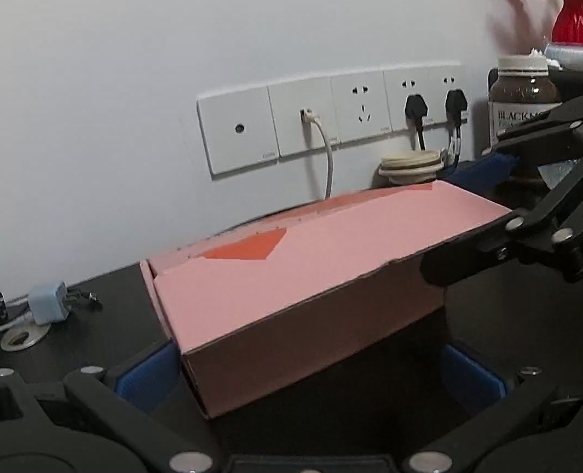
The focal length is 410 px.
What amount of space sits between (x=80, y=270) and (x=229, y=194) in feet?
0.665

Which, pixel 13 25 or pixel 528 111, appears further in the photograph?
pixel 528 111

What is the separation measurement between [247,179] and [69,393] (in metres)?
0.424

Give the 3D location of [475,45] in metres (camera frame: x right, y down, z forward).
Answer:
(0.309, -0.329, 0.589)

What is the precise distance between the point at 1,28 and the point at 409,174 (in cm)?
53.0

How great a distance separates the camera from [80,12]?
36.1 cm

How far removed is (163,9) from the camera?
15.74 inches

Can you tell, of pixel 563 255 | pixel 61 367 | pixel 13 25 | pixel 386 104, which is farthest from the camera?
pixel 386 104

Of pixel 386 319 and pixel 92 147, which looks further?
pixel 92 147

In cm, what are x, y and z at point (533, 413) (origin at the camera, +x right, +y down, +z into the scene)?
(5.0, 3.7, 6.9)

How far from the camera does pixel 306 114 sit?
0.484 metres

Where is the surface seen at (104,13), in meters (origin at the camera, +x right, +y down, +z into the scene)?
(-0.212, -0.249, 0.373)

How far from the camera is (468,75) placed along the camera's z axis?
1.933 ft

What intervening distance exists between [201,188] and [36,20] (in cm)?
28.8

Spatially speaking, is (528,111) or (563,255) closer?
(563,255)

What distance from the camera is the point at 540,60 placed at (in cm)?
40.3

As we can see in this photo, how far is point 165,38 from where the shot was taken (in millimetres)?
410

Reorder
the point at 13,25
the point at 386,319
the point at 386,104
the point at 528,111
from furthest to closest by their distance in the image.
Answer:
1. the point at 386,104
2. the point at 528,111
3. the point at 13,25
4. the point at 386,319

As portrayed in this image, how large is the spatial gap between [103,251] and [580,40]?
80.1cm

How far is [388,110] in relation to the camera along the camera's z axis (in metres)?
0.544

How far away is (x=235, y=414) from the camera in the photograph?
0.677 feet

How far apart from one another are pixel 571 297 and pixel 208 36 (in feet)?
1.467

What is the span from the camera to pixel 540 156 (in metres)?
0.208
